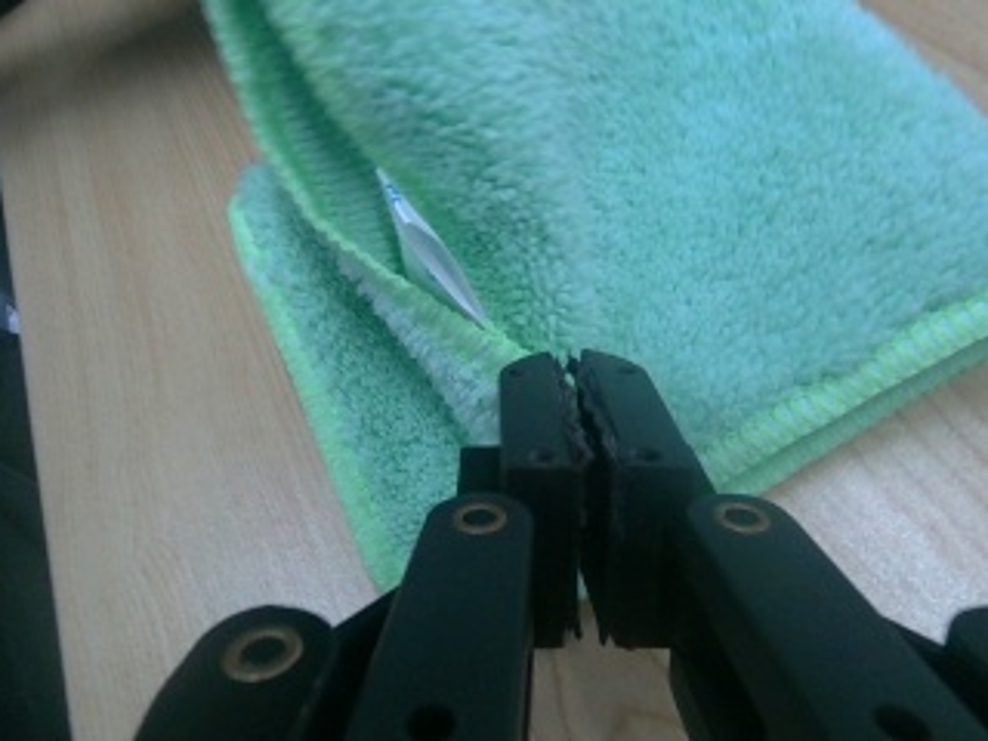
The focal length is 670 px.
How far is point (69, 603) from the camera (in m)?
0.147
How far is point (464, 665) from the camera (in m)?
0.052
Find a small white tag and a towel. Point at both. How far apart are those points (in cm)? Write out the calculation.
Small white tag: at (433, 270), depth ≈ 12.5 cm
Towel: at (724, 202), depth ≈ 12.9 cm
Gap in the image plane ≈ 5.7 cm
Depth gap = 12.9 - 12.5 = 0.4 cm
Distance = √(gap in the image plane² + depth gap²) = √(5.7² + 0.4²) = 5.7 cm
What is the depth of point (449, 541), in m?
0.065
